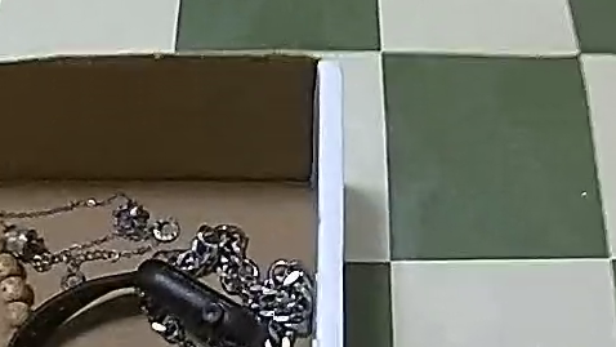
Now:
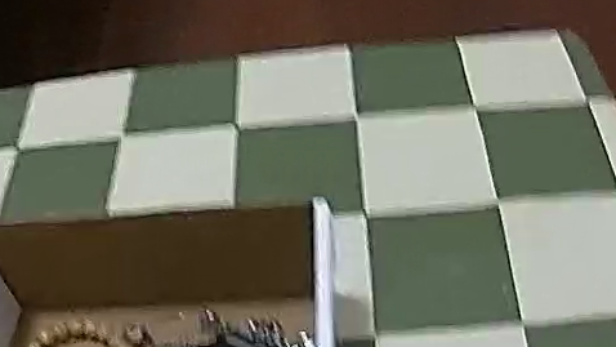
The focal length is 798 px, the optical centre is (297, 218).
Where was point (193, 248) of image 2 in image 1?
[113, 108]
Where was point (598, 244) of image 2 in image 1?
out of view
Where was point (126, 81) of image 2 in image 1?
out of view
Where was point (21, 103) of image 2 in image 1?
out of view
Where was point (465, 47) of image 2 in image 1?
out of view
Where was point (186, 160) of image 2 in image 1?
out of view
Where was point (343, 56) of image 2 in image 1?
out of view
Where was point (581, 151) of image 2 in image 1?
out of view
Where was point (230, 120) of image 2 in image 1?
out of view
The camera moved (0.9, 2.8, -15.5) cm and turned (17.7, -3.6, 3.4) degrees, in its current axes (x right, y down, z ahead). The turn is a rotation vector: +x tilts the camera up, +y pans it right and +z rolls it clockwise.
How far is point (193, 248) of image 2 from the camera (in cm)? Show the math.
Same point in image 1: (113, 108)
Lens distortion: small
Corrected for the turn = (113, 108) rotated by (-17.7, 3.6, -3.4) degrees = (166, 366)
Parallax in y = 366 - 248 = 118 px
Pixels from centre = 366 - 218 = 148 px
Depth = (focal length * move down - pixels from centre * move ahead) / parallax = (798 * 2.8 - 148 * (-15.5)) / 118 = (2234.4 - (-2294)) / 118 = 4528.4 / 118 = 38.4 cm
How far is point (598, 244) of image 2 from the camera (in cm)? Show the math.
Same point in image 1: out of view, so can't triangulate
Depth by eye ~ 40.7 cm
